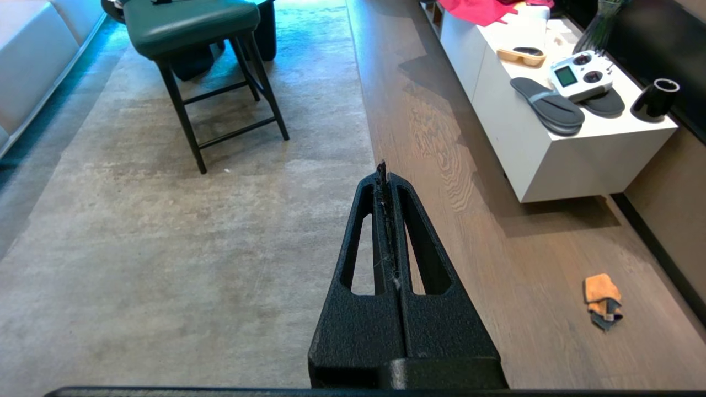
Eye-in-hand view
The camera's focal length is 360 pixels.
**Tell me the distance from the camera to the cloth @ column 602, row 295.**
109.8 cm.

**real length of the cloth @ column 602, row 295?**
16.3 cm.

